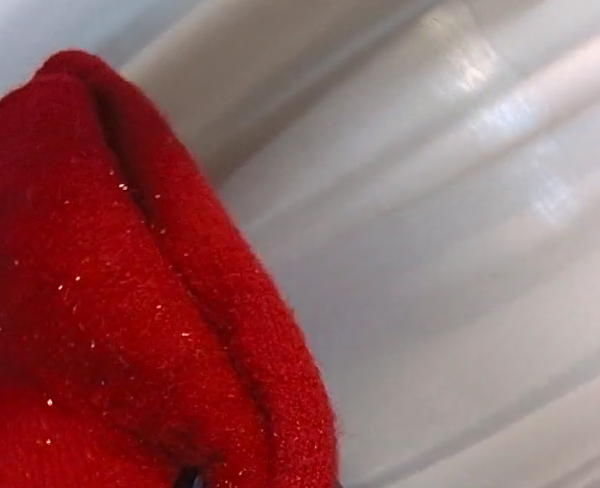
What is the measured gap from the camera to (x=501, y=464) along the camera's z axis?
627 mm

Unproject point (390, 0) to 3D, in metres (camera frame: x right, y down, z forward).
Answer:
(0.054, -0.144, 0.340)

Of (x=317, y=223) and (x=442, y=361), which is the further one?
(x=442, y=361)

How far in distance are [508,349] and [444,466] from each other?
166mm

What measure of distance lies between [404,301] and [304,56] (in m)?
0.23

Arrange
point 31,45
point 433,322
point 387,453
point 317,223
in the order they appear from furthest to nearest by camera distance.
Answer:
point 387,453 > point 433,322 > point 317,223 > point 31,45

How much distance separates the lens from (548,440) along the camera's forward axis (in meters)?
0.61

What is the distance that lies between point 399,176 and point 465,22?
12.1 centimetres

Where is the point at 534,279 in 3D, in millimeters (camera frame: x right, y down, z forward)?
(203, 26, 508)

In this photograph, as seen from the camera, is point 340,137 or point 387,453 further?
point 387,453

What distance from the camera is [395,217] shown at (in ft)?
1.50

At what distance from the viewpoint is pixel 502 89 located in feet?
1.33

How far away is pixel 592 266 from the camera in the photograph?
0.50 meters

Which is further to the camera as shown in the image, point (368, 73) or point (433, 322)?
point (433, 322)

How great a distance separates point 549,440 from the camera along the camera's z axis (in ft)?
2.02

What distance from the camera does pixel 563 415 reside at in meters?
0.60

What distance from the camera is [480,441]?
1.996ft

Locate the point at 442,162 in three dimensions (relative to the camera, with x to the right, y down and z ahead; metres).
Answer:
(0.103, -0.060, 0.436)

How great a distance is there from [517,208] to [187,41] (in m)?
0.28

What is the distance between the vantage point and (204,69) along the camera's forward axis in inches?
13.28

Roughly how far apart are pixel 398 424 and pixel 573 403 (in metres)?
0.19

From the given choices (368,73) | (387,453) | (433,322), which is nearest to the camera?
(368,73)

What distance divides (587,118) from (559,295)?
0.17m
